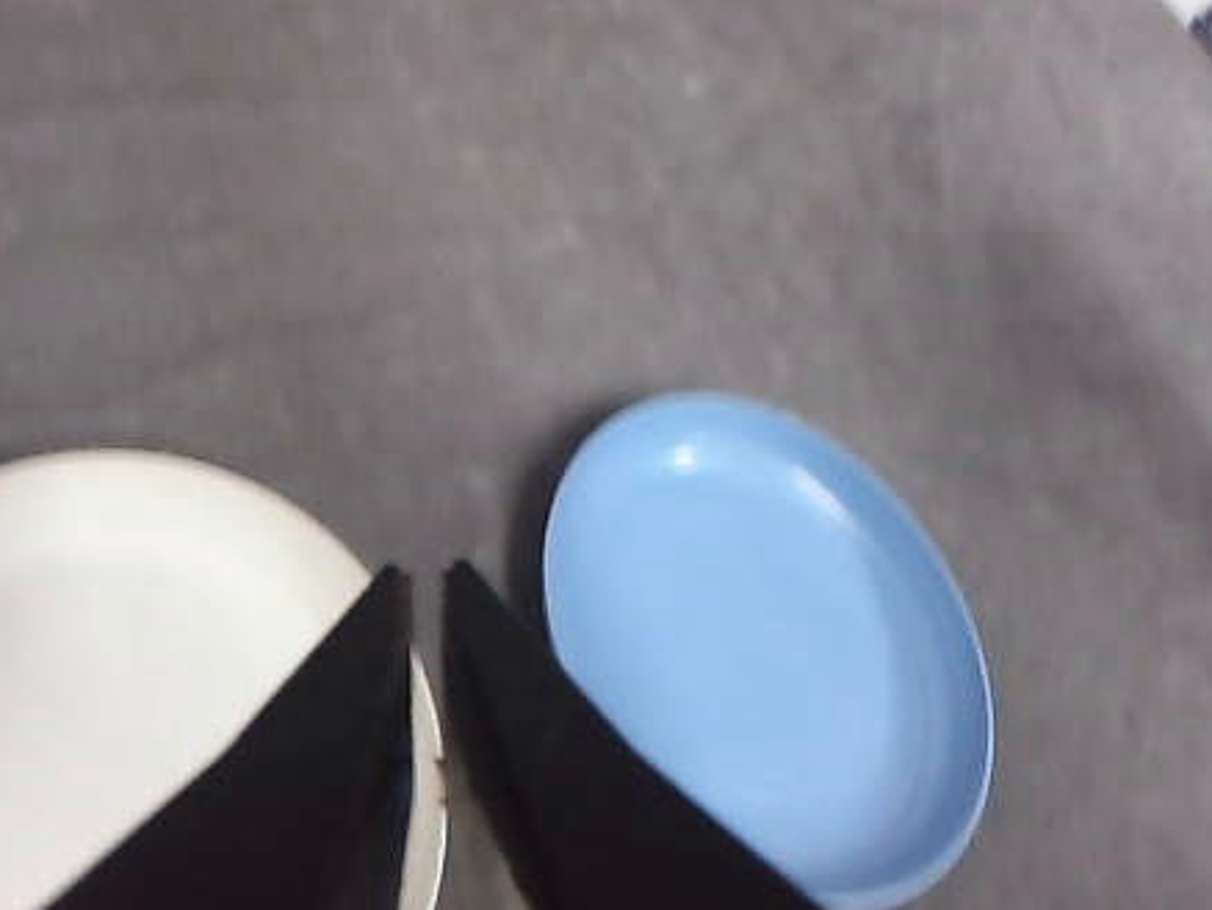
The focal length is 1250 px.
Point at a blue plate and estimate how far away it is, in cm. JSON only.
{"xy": [756, 609], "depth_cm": 50.5}
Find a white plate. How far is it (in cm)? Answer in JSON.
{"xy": [37, 651], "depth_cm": 39.9}
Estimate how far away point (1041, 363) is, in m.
0.686
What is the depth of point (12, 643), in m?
0.397
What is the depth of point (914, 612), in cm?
52.8
